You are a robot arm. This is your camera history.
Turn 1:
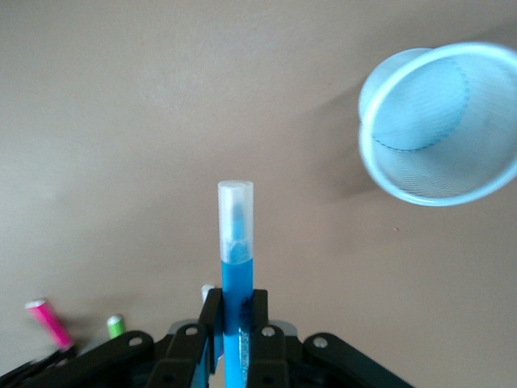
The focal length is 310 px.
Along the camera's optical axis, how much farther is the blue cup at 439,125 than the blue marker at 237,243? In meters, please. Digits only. 0.11
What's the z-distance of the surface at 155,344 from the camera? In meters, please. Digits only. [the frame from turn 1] 0.12
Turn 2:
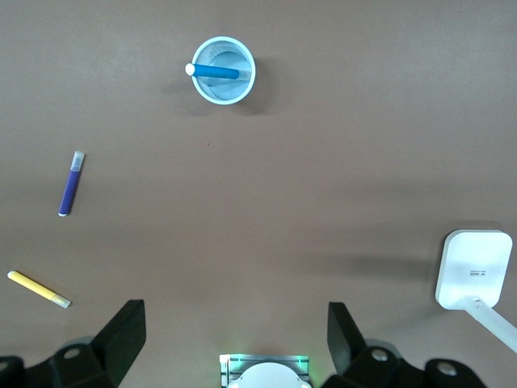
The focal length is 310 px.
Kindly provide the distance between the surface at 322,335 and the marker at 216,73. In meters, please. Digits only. 0.56
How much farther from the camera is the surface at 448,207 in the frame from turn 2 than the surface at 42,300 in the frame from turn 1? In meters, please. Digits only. 0.09
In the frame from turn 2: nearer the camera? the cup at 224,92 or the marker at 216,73 marker
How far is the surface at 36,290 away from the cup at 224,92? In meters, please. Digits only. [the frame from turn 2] 0.56
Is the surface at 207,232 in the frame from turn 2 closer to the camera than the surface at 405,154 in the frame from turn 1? nope
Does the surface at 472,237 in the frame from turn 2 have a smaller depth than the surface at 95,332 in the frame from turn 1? nope
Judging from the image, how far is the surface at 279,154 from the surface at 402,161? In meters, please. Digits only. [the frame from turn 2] 0.22
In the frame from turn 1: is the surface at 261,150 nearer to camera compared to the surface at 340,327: yep
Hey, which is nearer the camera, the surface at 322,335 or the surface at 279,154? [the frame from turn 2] surface at 279,154
